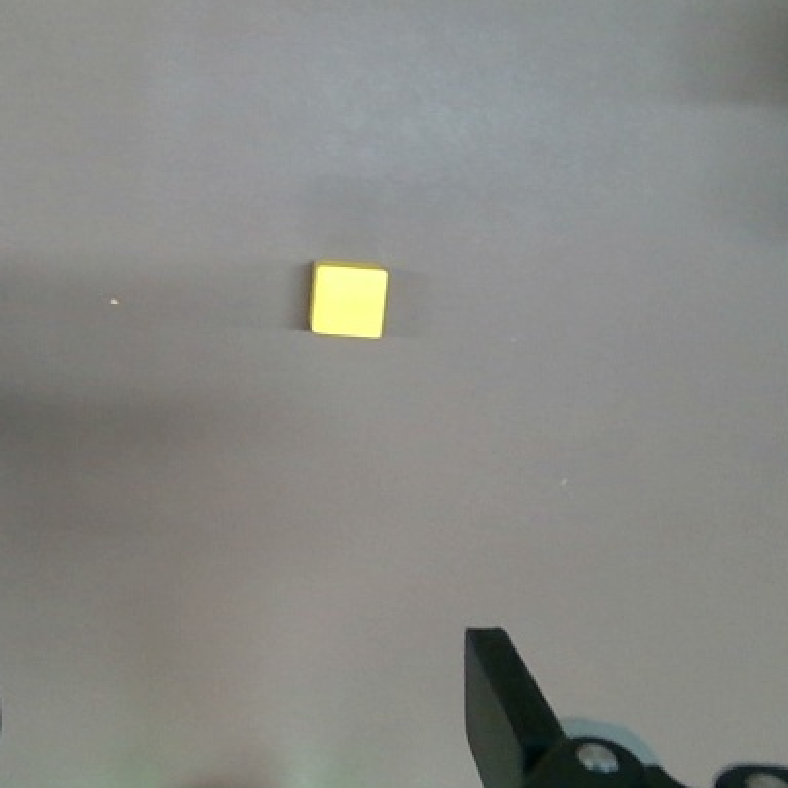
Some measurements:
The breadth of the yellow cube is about 51 mm.
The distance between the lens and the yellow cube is 564 mm.
